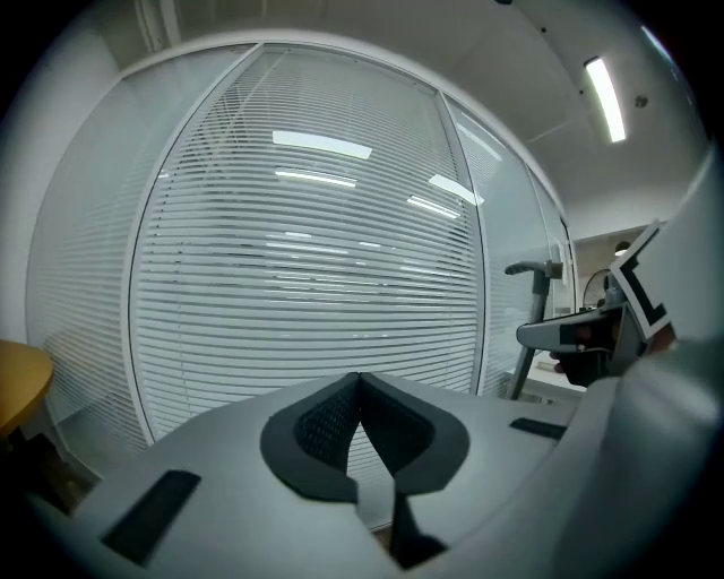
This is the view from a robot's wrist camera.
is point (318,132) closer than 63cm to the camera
yes
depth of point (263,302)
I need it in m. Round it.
Close to 0.33m.
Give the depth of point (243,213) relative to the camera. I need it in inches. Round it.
13in.
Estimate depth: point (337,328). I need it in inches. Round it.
15in from the camera.
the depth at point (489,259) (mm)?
Depth: 582mm.
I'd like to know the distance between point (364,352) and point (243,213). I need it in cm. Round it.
Best guess: 44cm.
